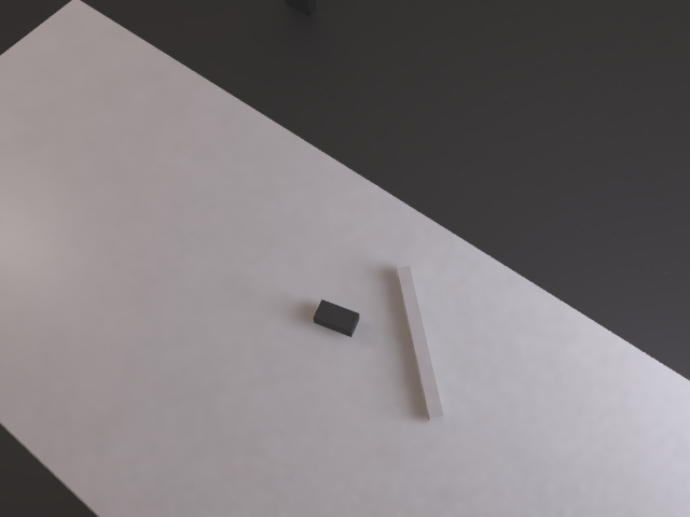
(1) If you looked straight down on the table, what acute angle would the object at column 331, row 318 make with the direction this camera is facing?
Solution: 65°
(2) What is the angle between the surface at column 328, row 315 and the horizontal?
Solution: 0°
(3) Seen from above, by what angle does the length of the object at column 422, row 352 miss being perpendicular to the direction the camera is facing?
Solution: 81°
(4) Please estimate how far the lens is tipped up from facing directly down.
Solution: 27°
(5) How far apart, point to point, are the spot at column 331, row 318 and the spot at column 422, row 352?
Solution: 12.1 cm
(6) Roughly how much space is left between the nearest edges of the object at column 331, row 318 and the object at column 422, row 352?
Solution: 5.9 cm
